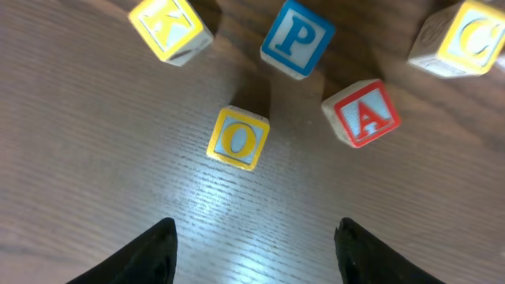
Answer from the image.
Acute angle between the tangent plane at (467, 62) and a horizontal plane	2°
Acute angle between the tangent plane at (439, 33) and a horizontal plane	88°
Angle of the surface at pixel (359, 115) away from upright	89°
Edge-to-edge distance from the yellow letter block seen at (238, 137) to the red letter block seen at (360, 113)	0.04m
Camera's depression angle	79°
